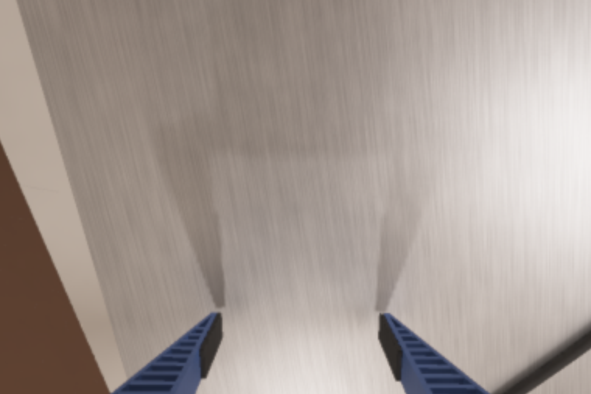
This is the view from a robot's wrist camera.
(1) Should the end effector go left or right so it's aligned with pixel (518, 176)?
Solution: Right
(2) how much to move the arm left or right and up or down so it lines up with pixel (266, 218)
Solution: 1.6 cm to the left, 5.0 cm up
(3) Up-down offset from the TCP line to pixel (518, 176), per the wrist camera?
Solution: 7.0 cm up
